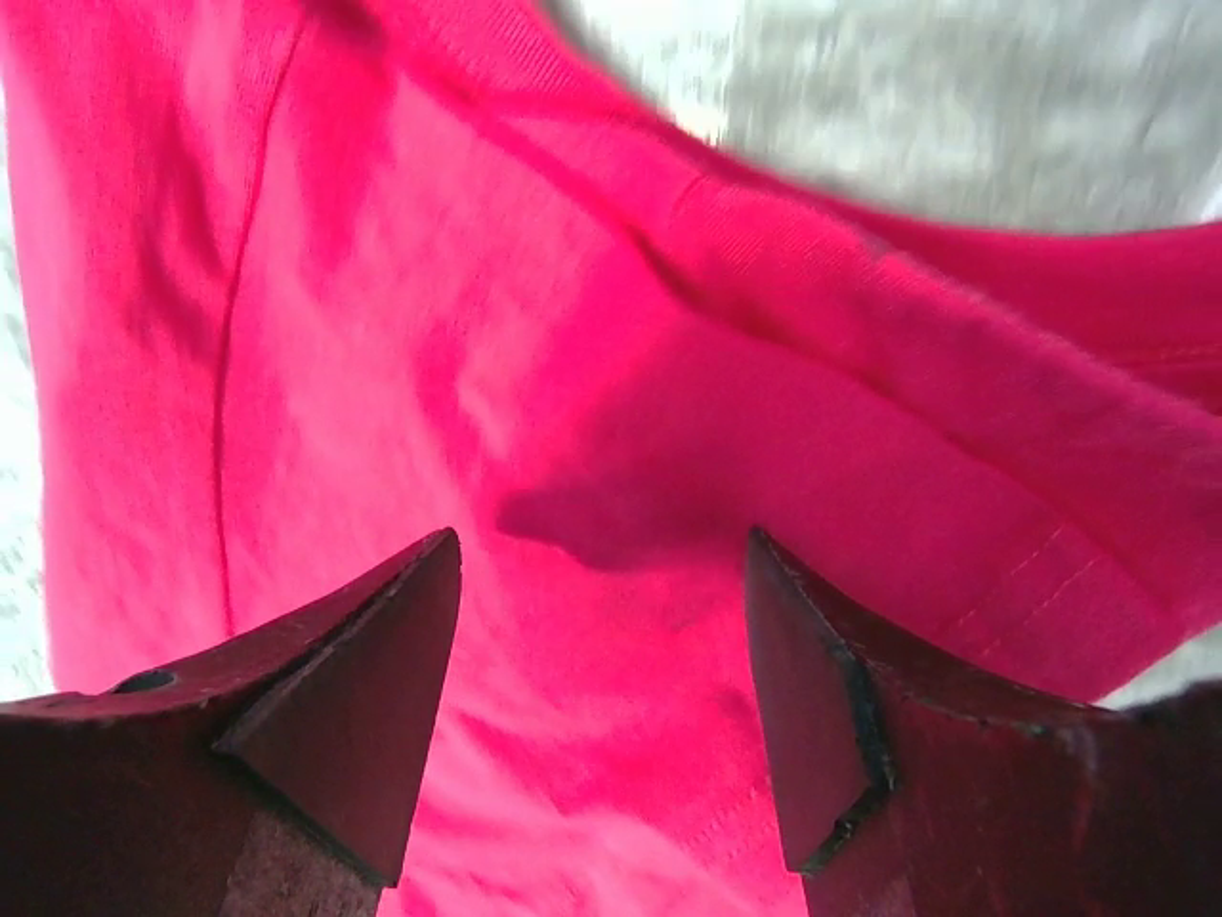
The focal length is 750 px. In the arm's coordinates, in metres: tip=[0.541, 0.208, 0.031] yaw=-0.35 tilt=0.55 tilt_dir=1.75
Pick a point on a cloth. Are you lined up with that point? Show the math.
Cloth: pixel (573, 383)
Spot straight below the gripper: (601, 544)
Gap right in the image ≈ -0.005 m
Gap up in the image ≈ 0.033 m
Image right, in the arm's axes = (cos(yaw), sin(yaw)) = (cos(-0.35), sin(-0.35)) = (0.939, -0.343)
Image up, in the arm's axes = (-sin(yaw), cos(yaw)) = (0.343, 0.939)
Move = gap right × image right + gap up × image up = -0.005 × (0.939, -0.343) + 0.033 × (0.343, 0.939) = (0.007, 0.033) m
New position = tip + move = (0.541, 0.208) + (0.007, 0.033) = (0.548, 0.241) m
Distance to move = √(0.007² + 0.033²) = 0.034 m
Lined up (within 0.02 m)? 0.034 ≥ 0.02, so no
